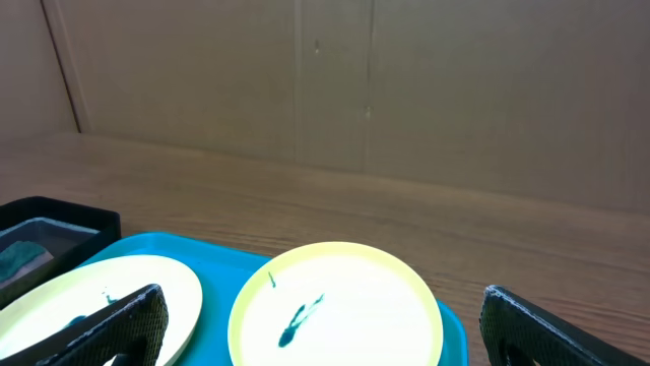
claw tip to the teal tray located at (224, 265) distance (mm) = 328
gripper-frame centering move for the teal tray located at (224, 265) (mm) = 118 to the left / 184 down
